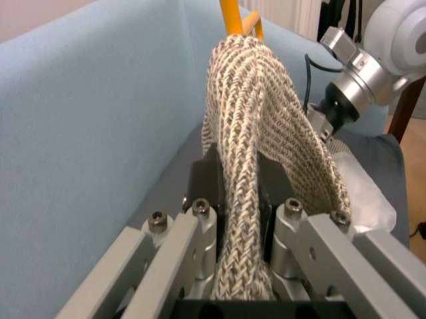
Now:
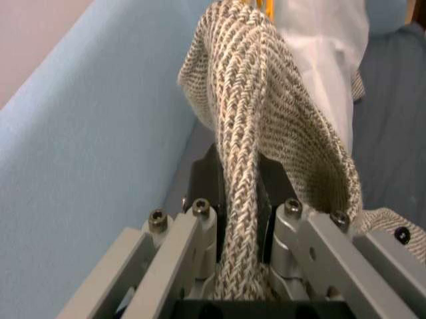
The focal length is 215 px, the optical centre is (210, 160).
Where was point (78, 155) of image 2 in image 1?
[34, 146]
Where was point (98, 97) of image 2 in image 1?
[74, 93]
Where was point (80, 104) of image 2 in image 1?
[51, 92]
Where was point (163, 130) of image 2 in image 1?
[139, 152]
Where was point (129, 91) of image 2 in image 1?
[111, 100]
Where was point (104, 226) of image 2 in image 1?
[44, 235]
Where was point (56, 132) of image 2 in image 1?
[13, 112]
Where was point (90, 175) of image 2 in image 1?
[42, 172]
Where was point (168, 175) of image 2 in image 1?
[133, 201]
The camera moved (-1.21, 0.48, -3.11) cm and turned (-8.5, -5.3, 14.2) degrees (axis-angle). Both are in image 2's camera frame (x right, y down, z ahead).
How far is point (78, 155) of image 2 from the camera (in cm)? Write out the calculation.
Same point in image 1: (34, 146)
Lens distortion: small
Corrected for the turn = (34, 146) rotated by (8.5, 5.3, -14.2) degrees = (62, 155)
Parallax in x = 62 - 78 = -16 px
Pixels from centre = 62 - 210 = -148 px
Depth = (focal length * move right - pixels from centre * move ahead) / parallax = (215 * (-1.21) - (-148) * (-3.11)) / (-16) = (-260.15 - 460.28) / (-16) = -720.43 / (-16) = 45.0 cm
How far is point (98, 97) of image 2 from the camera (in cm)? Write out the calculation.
Same point in image 1: (74, 93)
Lens distortion: small, but non-square pixels can throw off triangulation
Depth by eye ≈ 48.6 cm
